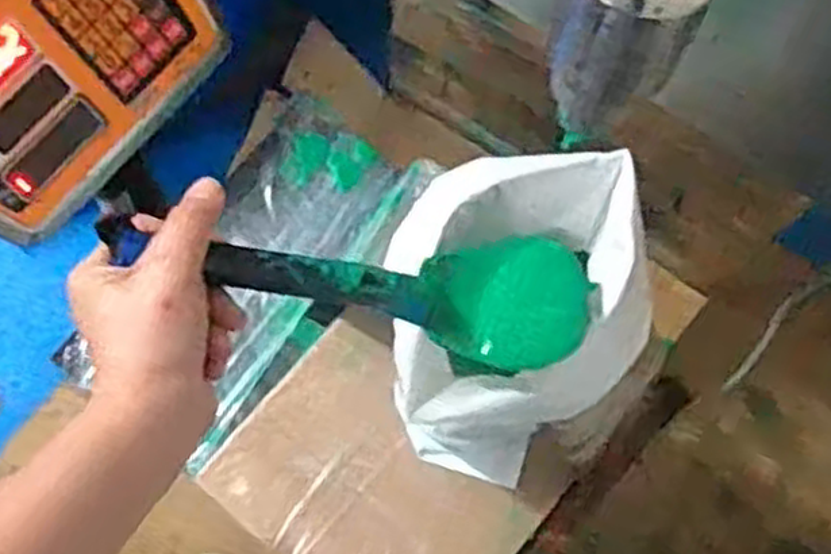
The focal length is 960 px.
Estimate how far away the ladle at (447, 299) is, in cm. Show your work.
Endpoints: (112, 259), (594, 284)
Actual size ≈ 24.7 cm
Apparent size = √((594 - 112)² + (284 - 259)²) = 483 px
Distance = focal length × actual size / apparent size = 960 × 24.7 / 483 = 49.1 cm
